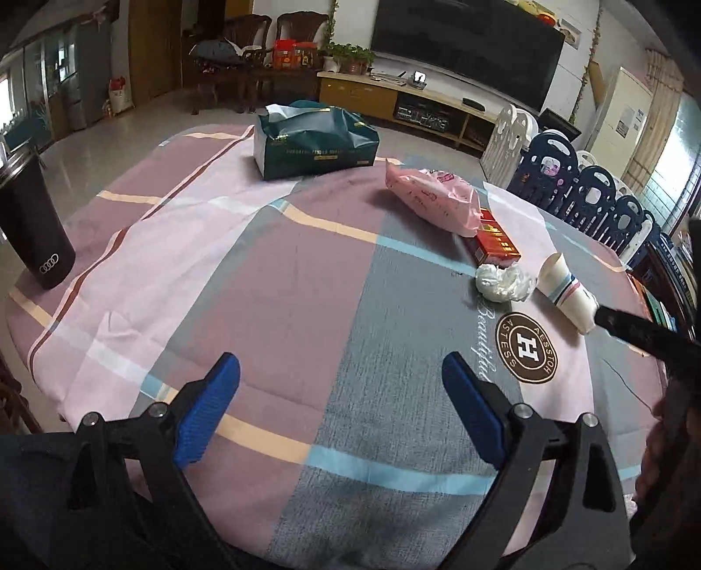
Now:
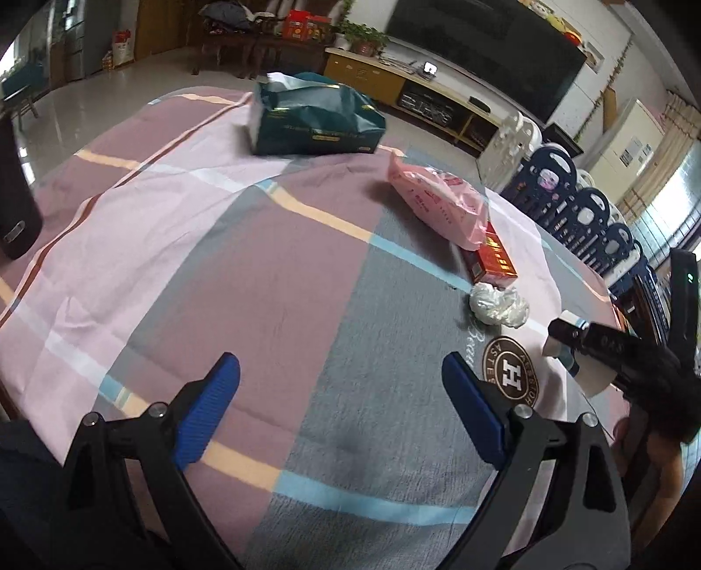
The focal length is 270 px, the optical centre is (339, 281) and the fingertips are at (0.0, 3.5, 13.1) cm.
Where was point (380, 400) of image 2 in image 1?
[399, 376]
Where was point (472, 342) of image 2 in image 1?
[483, 319]
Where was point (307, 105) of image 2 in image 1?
[304, 130]
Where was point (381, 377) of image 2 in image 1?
[397, 356]
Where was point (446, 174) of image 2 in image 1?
[438, 173]
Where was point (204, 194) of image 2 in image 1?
[223, 218]
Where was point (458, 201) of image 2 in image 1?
[450, 194]
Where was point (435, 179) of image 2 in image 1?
[429, 178]
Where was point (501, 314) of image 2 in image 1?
[507, 289]
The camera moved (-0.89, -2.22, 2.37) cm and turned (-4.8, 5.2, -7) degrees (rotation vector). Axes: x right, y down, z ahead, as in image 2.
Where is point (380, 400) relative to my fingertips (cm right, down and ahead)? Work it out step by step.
Match in image 1: (399, 376)
Lens distortion: small
Corrected for the turn = (399, 376) rotated by (4.8, -5.2, 7) degrees = (362, 355)
Disparity in y = 355 - 400 = -45 px
Pixels from centre = 355 - 281 = 74 px
Depth = (focal length · move down - pixels from centre · move ahead) / disparity = (270 · (-2.22) - 74 · 2.37) / (-45) = (-599.4 - 175.38) / (-45) = -774.78 / (-45) = 17.2 cm
Right of the camera ≈ 2.9 cm
Down from the camera ≈ 8.2 cm
From the fingertips = (right, down, depth) - fingertips = (2.9, 8.2, 17.2) - (0.0, 3.5, 13.1) = (2.9, 4.7, 4.1) cm
Between the fingers? no
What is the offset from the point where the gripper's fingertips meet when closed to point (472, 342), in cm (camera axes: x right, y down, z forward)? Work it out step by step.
Match in image 1: (483, 319)
Lens distortion: noticeable, but triangulation still works here
Corrected for the turn = (483, 319) rotated by (4.8, -5.2, 7) degrees = (448, 310)
Disparity in y = 310 - 342 = -32 px
Pixels from centre = 310 - 281 = 29 px
Depth = (focal length · move down - pixels from centre · move ahead) / disparity = (270 · (-2.22) - 29 · 2.37) / (-32) = (-599.4 - 68.73) / (-32) = -668.13 / (-32) = 20.9 cm
Right of the camera ≈ 11.6 cm
Down from the camera ≈ 5.2 cm
From the fingertips = (right, down, depth) - fingertips = (11.6, 5.2, 20.9) - (0.0, 3.5, 13.1) = (11.6, 1.7, 7.8) cm
Between the fingers? no
